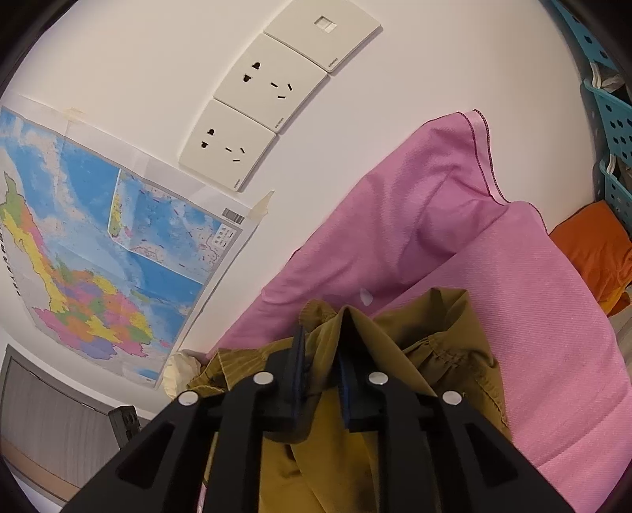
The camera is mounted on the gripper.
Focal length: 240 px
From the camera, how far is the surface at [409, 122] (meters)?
Around 0.221 meters.
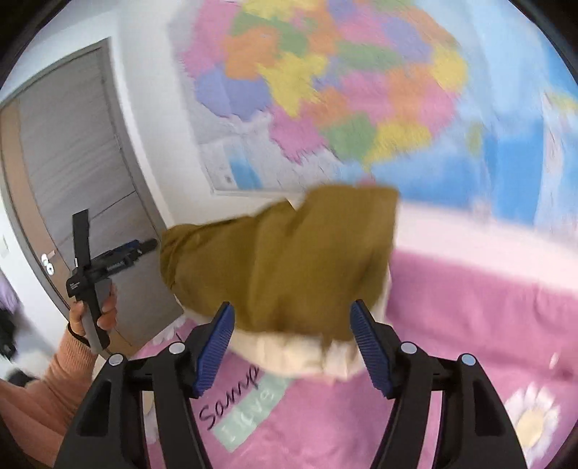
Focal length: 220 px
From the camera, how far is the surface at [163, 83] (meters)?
Around 0.568 meters.
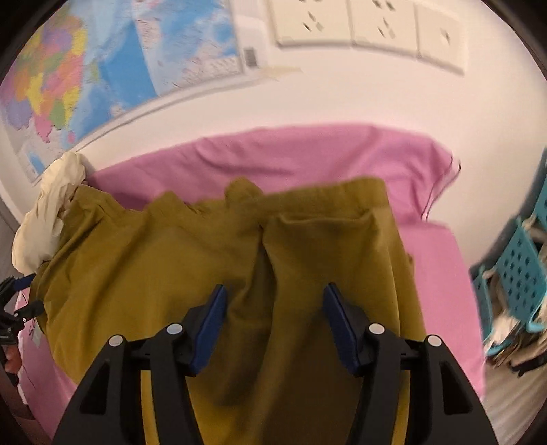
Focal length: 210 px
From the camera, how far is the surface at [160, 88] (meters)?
Around 0.207 meters.
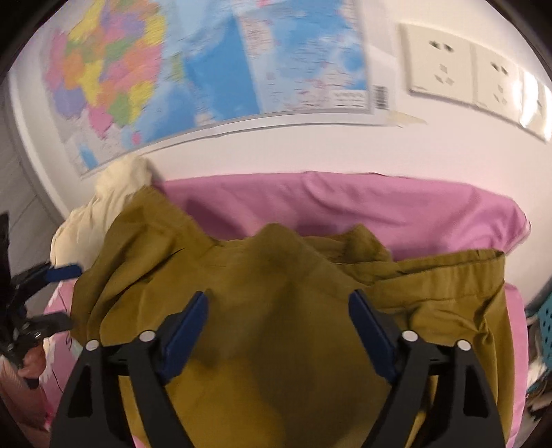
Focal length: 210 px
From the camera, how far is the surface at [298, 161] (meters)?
Around 0.270 meters.
